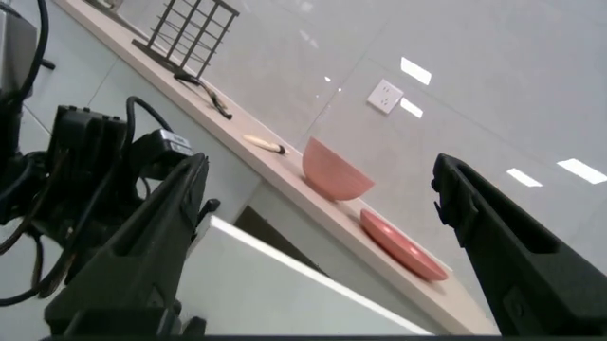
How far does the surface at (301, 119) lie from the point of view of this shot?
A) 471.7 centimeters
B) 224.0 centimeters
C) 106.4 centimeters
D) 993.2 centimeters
C)

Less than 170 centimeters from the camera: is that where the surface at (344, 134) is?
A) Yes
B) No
A)

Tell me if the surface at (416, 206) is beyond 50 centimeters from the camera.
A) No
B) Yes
B)

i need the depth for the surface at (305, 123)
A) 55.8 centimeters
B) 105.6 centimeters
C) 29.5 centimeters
B)

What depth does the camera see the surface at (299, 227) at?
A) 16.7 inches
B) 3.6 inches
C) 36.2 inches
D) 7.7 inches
A)

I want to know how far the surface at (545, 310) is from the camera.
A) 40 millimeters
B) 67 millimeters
B)

